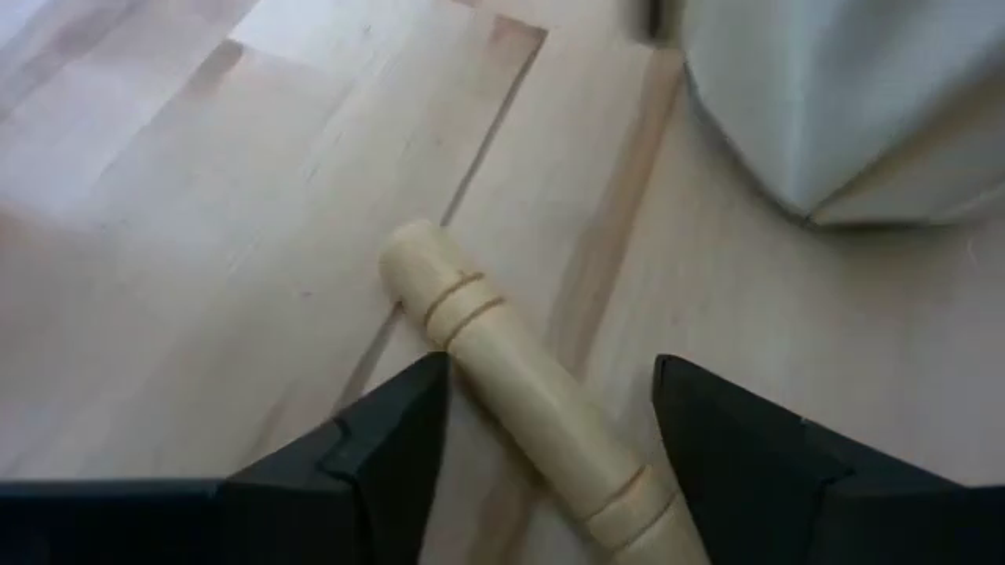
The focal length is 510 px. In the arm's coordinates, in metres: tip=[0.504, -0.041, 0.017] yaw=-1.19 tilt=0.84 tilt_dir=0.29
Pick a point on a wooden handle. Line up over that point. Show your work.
Wooden handle: at (503, 377)
Where the gripper would land: (554, 375)
Gap right in the picture ≈ -0.012 m
Gap up in the picture ≈ -0.003 m
Picture right, in the arm's axes = (cos(yaw), sin(yaw)) = (cos(-1.19), sin(-1.19)) = (0.372, -0.928)
Picture up, in the arm's axes = (-sin(yaw), cos(yaw)) = (0.928, 0.372)
Move = gap right × picture right + gap up × picture up = -0.012 × (0.372, -0.928) + (-0.003) × (0.928, 0.372) = (-0.007, 0.010) m
Target = tip + move = (0.504, -0.041) + (-0.007, 0.010) = (0.497, -0.031) m
Distance to move = √((-0.007)² + 0.010²) = 0.012 m
Lined up before the move (within 0.02 m)? 0.012 < 0.02, so yes
